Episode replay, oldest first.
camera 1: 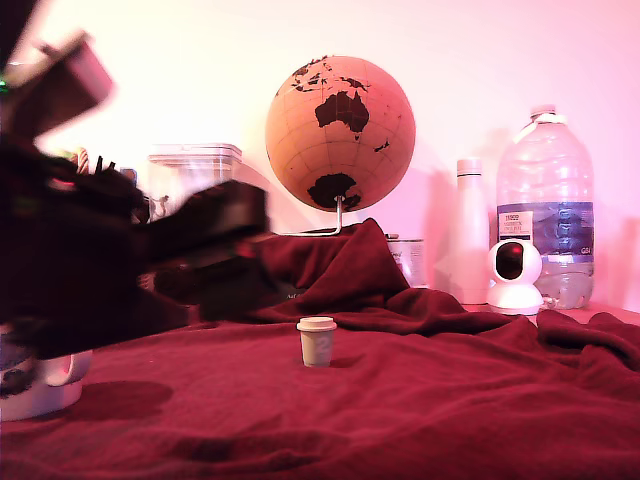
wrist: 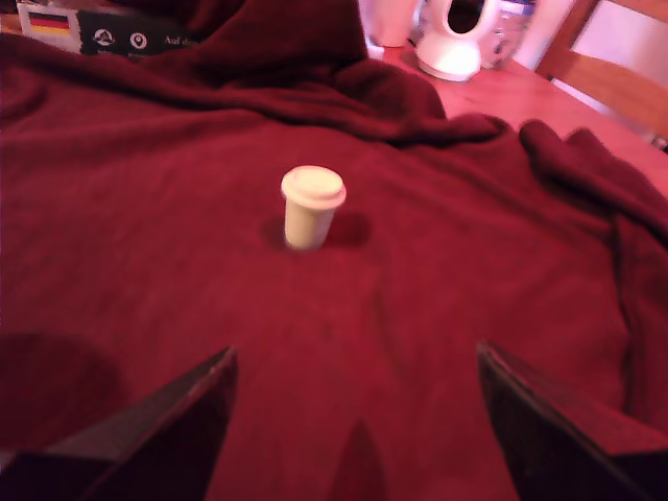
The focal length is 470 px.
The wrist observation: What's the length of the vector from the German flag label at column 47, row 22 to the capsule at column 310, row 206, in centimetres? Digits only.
28.3
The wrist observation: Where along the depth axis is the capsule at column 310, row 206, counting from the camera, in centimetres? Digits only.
25.0
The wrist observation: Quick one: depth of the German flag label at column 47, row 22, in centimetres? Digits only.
36.2
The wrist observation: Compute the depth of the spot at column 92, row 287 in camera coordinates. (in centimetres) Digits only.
22.3
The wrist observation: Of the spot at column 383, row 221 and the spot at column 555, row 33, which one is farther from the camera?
spot at column 555, row 33
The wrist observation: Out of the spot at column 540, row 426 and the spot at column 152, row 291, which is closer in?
spot at column 540, row 426
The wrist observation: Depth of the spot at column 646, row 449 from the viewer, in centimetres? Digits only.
7.3
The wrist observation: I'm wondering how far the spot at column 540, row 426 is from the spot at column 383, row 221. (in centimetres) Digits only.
22.7
